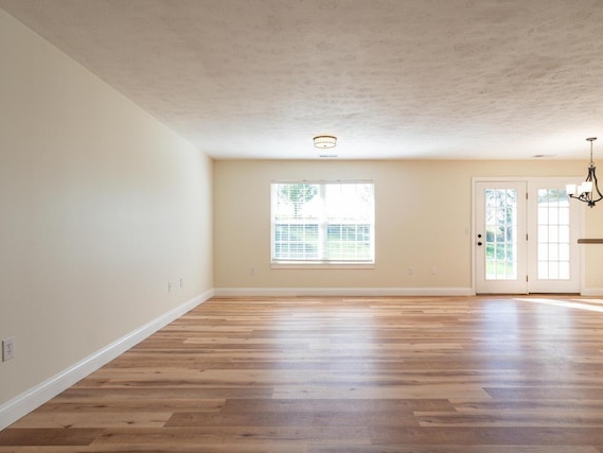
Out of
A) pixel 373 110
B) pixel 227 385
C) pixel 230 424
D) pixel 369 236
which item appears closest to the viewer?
pixel 230 424

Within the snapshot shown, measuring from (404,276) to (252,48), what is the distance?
5017 millimetres

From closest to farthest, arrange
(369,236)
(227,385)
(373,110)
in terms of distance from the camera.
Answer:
(227,385) → (373,110) → (369,236)

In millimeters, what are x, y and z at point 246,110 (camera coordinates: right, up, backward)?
(-559, 1177, -3851)

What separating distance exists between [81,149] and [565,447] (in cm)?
362

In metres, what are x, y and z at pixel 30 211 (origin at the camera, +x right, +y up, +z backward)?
(-1.67, 0.09, -2.37)

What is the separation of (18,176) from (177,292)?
2.92 m

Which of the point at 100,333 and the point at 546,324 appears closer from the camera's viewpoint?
the point at 100,333

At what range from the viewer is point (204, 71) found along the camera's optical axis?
9.64ft

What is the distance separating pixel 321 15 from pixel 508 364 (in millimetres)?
2982

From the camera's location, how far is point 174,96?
11.5 ft

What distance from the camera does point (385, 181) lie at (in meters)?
6.60

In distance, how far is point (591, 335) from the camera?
386cm

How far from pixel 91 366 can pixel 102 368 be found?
0.12 meters

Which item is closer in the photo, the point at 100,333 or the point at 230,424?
the point at 230,424

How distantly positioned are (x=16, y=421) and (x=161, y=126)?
3.16 m

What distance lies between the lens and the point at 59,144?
2.66 m

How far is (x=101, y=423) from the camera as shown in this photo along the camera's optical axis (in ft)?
7.20

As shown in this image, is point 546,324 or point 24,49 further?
point 546,324

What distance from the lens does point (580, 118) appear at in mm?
4035

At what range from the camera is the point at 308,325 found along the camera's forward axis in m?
4.46

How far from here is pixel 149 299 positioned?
4120 millimetres

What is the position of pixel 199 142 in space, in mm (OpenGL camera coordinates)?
(-1431, 1180, -5346)
